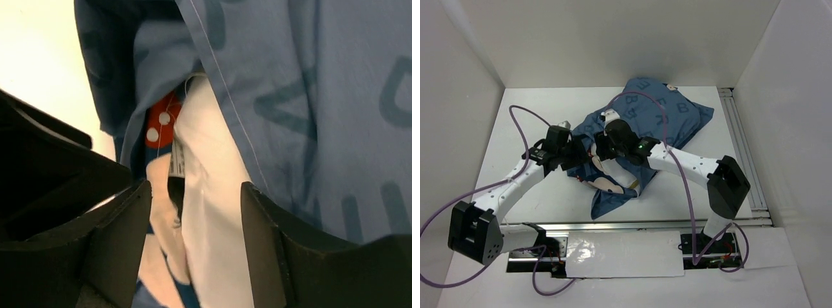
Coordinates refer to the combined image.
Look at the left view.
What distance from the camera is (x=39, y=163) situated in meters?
0.134

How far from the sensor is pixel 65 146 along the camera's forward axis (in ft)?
0.470

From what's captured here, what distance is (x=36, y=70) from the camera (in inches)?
13.55

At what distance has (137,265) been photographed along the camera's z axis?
123mm

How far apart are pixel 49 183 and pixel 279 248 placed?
0.119m

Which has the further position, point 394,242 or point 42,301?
point 42,301

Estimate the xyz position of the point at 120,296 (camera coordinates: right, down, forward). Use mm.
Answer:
(-30, 51, 99)

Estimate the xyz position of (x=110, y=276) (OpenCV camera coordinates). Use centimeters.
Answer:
(-3.0, 3.9, 8.9)

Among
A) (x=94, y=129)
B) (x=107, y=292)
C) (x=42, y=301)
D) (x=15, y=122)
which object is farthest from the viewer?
(x=94, y=129)

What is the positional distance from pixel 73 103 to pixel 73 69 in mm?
40

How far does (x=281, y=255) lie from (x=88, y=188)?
12.4 centimetres

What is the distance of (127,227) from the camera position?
0.105 meters

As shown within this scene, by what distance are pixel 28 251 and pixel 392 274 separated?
56mm

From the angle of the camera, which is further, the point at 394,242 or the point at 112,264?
the point at 112,264

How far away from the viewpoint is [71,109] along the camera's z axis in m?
0.331

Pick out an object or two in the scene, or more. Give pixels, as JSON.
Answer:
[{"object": "white pillow", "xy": [210, 203]}]

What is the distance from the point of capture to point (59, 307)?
0.064 m

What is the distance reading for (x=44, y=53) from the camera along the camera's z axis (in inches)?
13.46
